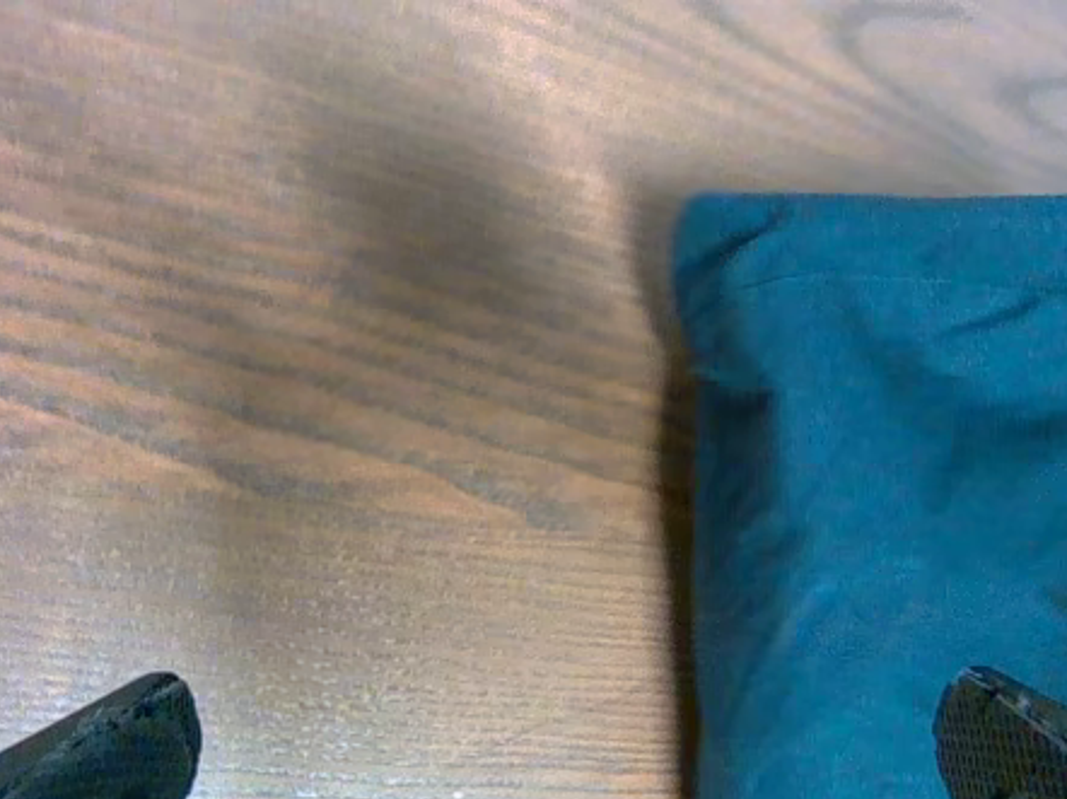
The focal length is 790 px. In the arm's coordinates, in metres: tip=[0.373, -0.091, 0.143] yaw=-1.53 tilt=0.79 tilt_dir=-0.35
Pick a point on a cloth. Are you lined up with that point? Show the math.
Cloth: pixel (1012, 375)
Going straight down, the gripper lands at: (379, 669)
Offset right in the picture: about 0.239 m
Offset up in the picture: about 0.114 m
Picture right, in the arm's axes = (cos(yaw), sin(yaw)) = (cos(-1.53), sin(-1.53)) = (0.041, -0.999)
Picture up, in the arm's axes = (-sin(yaw), cos(yaw)) = (0.999, 0.041)
Move = offset right * picture right + offset up * picture up = 0.239 * (0.041, -0.999) + 0.114 * (0.999, 0.041) = (0.124, -0.234) m
Target = tip + move = (0.373, -0.091) + (0.124, -0.234) = (0.497, -0.325) m
Distance to move = sqrt(0.124^2 + (-0.234)^2) = 0.265 m
Lined up (within 0.02 m)? 0.265 >= 0.02, so no
